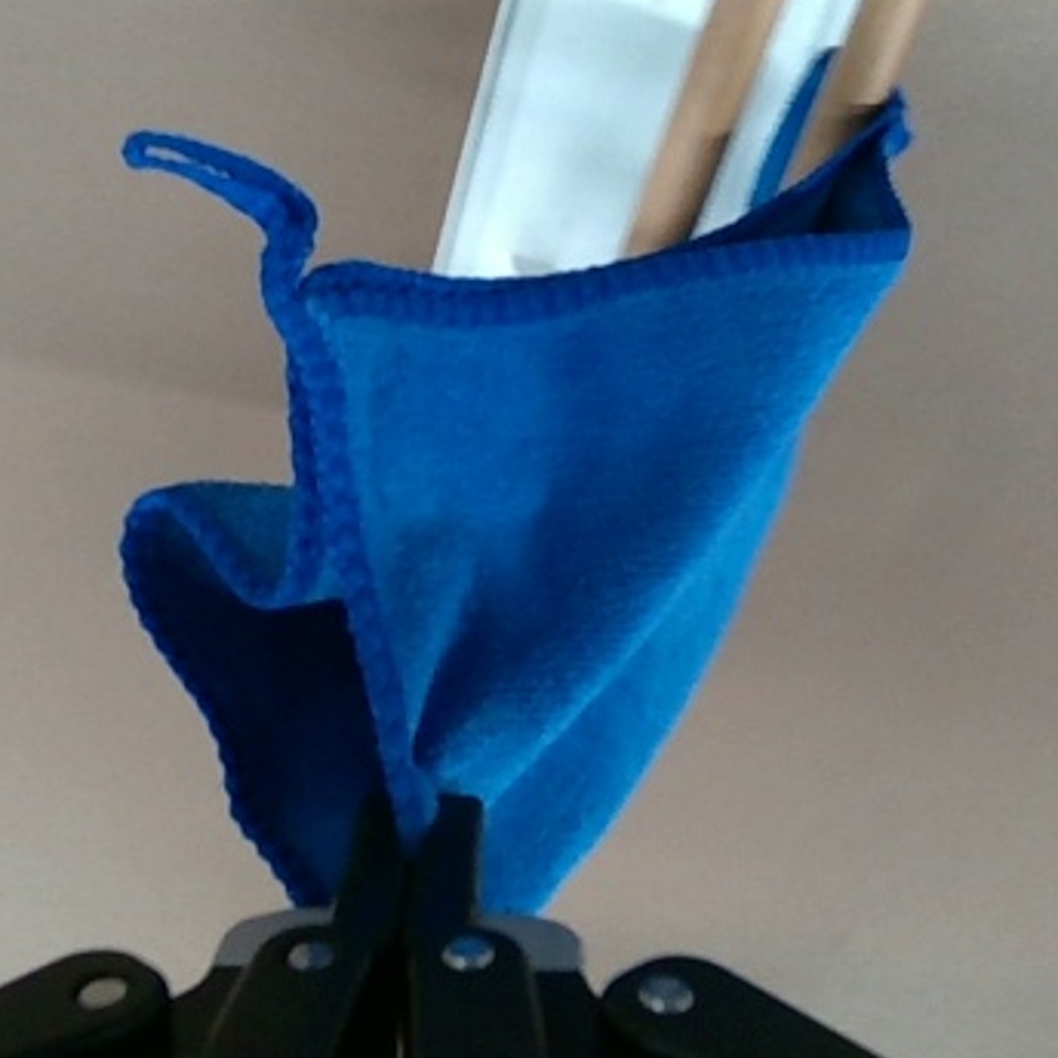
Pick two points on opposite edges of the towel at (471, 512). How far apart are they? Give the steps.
True size: about 9.0 cm
Endpoints: (126, 523), (777, 503)
Apparent size = sqrt((777 - 126)^2 + (523 - 503)^2) = 651 px
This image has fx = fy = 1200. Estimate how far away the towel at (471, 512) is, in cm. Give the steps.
Depth = focal length * true size / apparent size = 1200 * 9.0 / 651 = 16.6 cm
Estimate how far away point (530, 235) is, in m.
0.385
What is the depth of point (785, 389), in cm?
16.5
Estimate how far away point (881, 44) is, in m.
0.270
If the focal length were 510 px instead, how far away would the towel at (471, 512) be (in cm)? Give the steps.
Depth = focal length * true size / apparent size = 510 * 9.0 / 651 = 7.1 cm
